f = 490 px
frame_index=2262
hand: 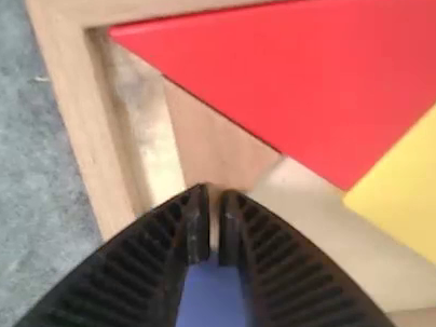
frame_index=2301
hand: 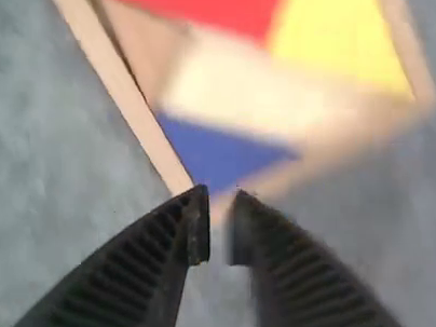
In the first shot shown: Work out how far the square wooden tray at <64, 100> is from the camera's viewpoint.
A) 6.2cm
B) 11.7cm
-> B
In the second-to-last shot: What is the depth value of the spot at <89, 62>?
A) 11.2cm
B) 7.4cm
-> A
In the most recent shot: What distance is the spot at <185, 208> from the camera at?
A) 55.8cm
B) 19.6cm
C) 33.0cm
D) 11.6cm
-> D
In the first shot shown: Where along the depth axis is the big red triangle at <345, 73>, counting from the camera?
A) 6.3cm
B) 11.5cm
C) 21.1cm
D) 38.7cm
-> B
